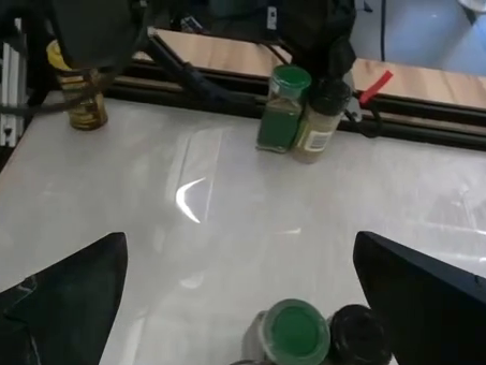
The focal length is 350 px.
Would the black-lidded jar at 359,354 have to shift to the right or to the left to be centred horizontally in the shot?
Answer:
left
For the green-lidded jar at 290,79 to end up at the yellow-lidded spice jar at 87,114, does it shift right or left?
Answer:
left
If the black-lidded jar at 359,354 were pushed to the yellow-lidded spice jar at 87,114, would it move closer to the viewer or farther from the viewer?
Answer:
farther
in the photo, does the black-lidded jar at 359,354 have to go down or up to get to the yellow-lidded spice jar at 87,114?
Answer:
up
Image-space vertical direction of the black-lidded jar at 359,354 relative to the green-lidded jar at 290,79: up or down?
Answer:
down
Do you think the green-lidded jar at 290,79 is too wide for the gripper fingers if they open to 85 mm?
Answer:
no
